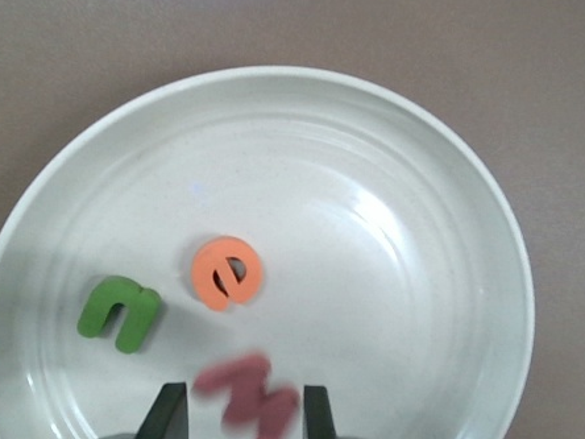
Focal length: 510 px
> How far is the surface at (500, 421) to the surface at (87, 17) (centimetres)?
I'd say 21.5cm.
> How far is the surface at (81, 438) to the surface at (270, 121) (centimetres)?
I'd say 13.6cm.
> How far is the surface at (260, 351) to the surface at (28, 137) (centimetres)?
I'd say 11.5cm.
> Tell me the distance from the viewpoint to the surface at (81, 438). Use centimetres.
Roughly 18.5cm from the viewpoint.
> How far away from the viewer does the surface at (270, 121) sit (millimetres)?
Estimated at 179mm.
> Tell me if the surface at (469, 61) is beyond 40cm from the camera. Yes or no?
No.
